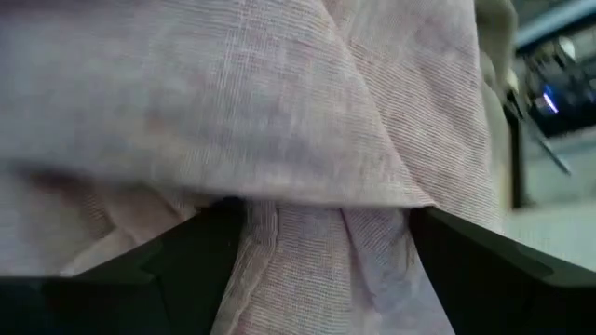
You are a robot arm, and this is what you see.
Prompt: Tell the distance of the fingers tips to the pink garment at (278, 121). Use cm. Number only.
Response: 4.2

